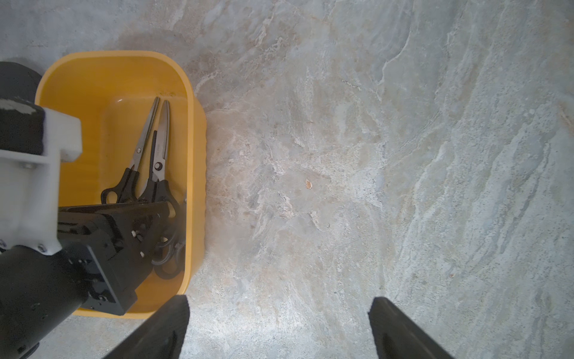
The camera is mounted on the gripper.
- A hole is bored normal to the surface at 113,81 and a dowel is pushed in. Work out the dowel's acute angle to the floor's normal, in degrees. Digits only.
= 86
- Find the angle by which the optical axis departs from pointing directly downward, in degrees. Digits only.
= 3
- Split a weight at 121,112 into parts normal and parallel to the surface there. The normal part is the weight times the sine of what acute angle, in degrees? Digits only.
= 88
